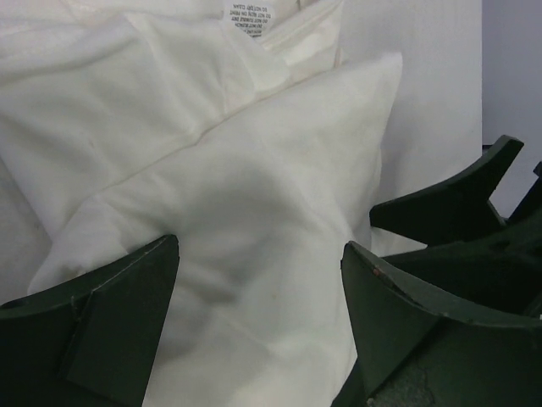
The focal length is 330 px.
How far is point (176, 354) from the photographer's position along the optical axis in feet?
0.502

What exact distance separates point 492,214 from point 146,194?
0.236m

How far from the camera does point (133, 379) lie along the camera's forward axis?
10.5 cm

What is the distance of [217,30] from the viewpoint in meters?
0.155

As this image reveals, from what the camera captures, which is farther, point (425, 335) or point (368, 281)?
point (368, 281)

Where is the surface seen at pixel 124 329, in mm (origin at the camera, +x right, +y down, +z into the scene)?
(-43, 36, 98)

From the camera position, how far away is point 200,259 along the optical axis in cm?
16.0

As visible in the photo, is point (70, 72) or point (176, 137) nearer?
point (70, 72)

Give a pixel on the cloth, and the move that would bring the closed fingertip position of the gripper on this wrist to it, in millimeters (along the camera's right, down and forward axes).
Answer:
(260, 250), offset (0, 6, 29)

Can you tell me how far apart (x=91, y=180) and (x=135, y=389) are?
7.6 centimetres

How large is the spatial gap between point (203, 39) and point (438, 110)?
342mm

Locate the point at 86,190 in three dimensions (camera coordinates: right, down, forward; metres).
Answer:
(-0.069, -0.006, 0.125)

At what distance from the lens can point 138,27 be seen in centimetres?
13.0

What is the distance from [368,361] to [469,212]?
18.7 centimetres

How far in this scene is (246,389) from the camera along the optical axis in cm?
17.8

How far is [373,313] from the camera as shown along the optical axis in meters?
0.102

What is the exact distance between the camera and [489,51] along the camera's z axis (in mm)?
555

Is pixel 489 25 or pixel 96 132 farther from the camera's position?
pixel 489 25
